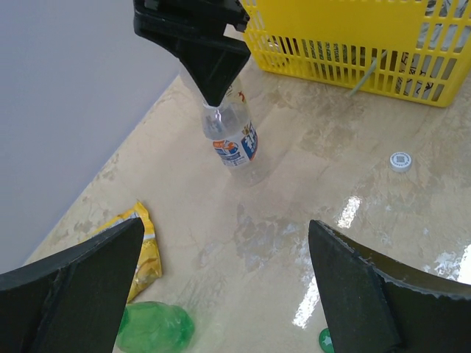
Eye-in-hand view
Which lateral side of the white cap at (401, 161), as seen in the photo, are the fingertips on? Left.
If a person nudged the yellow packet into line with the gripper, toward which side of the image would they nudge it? Right.
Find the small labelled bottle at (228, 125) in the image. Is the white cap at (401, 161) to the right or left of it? Right.
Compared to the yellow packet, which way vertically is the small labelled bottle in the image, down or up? Up.
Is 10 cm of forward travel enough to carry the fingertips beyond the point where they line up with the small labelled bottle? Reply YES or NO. NO.
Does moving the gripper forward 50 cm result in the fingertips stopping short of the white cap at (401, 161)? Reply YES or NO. NO.
